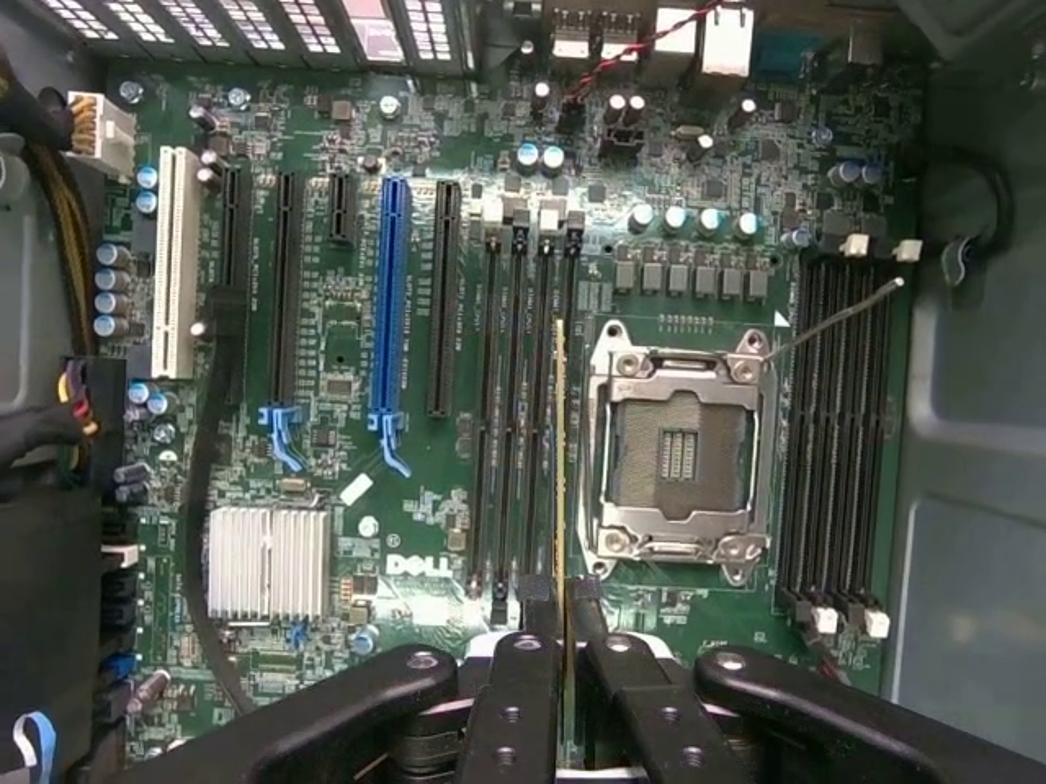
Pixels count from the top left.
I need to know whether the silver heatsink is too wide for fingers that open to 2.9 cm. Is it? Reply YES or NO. YES
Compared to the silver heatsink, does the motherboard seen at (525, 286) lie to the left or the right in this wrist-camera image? right
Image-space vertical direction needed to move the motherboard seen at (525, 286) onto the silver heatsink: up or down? down
